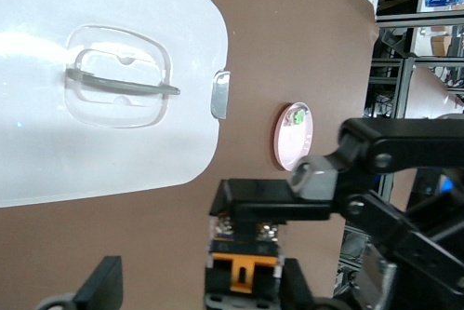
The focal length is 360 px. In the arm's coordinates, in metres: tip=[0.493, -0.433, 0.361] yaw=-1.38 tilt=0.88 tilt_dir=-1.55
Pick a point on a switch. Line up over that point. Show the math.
Switch: pixel (242, 268)
Where the gripper would land: (198, 284)
Error right in the image ≈ 0.013 m
Error up in the image ≈ 0.008 m
Image right, in the arm's axes = (cos(yaw), sin(yaw)) = (cos(-1.38), sin(-1.38)) = (0.190, -0.982)
Image up, in the arm's axes = (-sin(yaw), cos(yaw)) = (0.982, 0.190)
Move = error right · image right + error up · image up = 0.013 · (0.190, -0.982) + 0.008 · (0.982, 0.190) = (0.010, -0.011) m
New position = tip + move = (0.493, -0.433) + (0.010, -0.011) = (0.503, -0.444) m
Length of the move = √(0.010² + (-0.011)²) = 0.015 m
Lined up already (within 0.02 m)? 0.015 < 0.02, so yes
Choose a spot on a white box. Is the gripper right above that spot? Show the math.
White box: pixel (33, 144)
Where the gripper would land: (198, 284)
Error right in the image ≈ 0.022 m, after correcting for the viewing angle (in raw pixels, the point is left of the landing spot)
Error up in the image ≈ 0.035 m
Image right, in the arm's axes = (cos(yaw), sin(yaw)) = (cos(-1.38), sin(-1.38)) = (0.190, -0.982)
Image up, in the arm's axes = (-sin(yaw), cos(yaw)) = (0.982, 0.190)
Move = error right · image right + error up · image up = 0.022 · (0.190, -0.982) + 0.035 · (0.982, 0.190) = (0.039, -0.015) m
New position = tip + move = (0.493, -0.433) + (0.039, -0.015) = (0.532, -0.448) m
Length of the move = √(0.039² + (-0.015)²) = 0.042 m
Lined up (within 0.02 m)? 0.042 ≥ 0.02, so no
